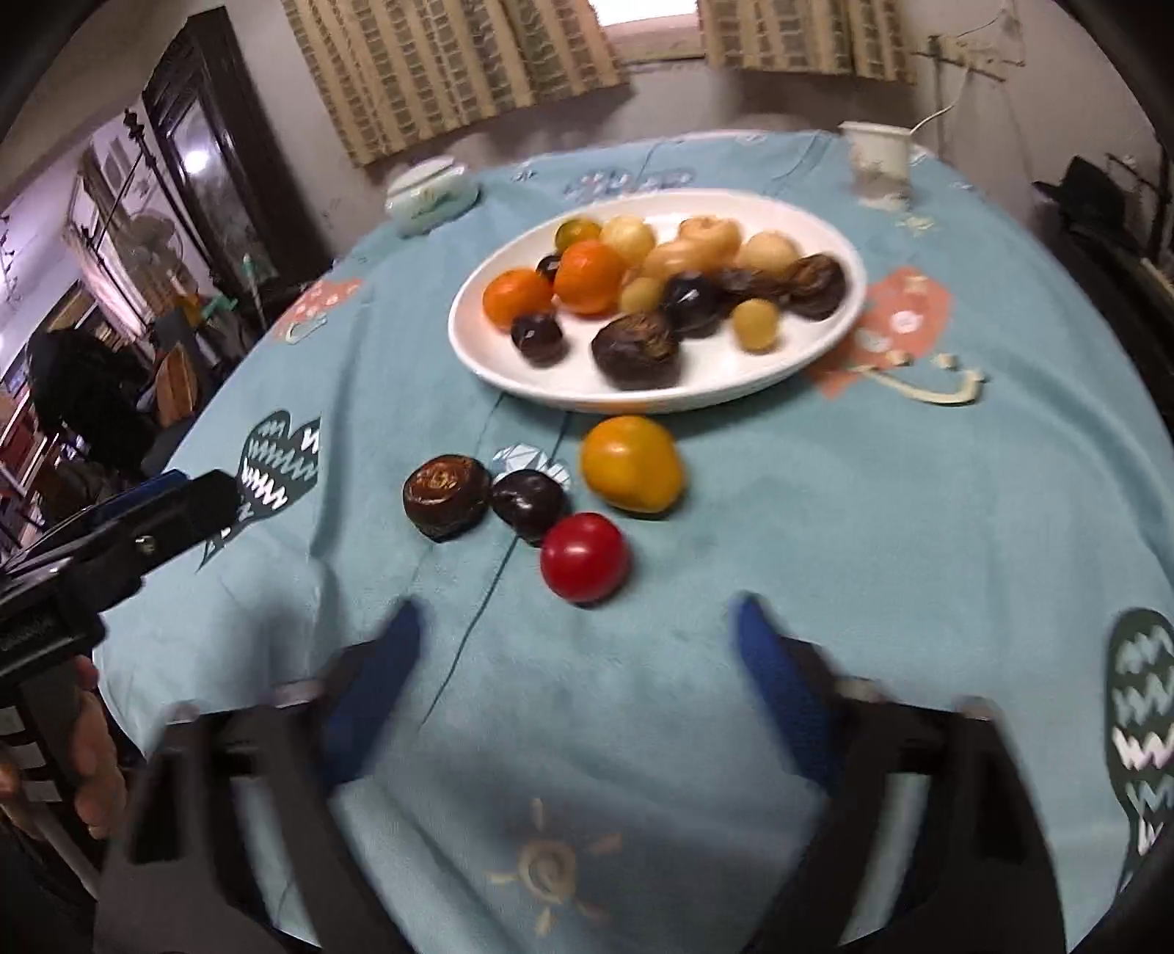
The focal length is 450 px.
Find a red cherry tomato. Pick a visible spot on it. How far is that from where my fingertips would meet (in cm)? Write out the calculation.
Where the fingertips would meet: at (584, 604), depth ≈ 12.9 cm
Red cherry tomato: at (585, 561), depth ≈ 14.9 cm
Forward = object depth − fingertip depth = 14.9 − 12.9 = 2.0 cm
Right of the fingertips ≈ 0.0 cm
Down from the fingertips ≈ -0.9 cm
Total distance = √(forward² + right² + down²) = √(2.0² + 0.0² + (-0.9)²) = 2.2 cm
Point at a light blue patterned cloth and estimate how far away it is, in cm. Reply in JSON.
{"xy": [955, 551], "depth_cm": 12.7}
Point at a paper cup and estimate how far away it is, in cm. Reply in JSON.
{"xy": [882, 150], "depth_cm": 24.3}
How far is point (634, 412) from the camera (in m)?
0.186
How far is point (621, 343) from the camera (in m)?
0.204
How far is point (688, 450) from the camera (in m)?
0.190
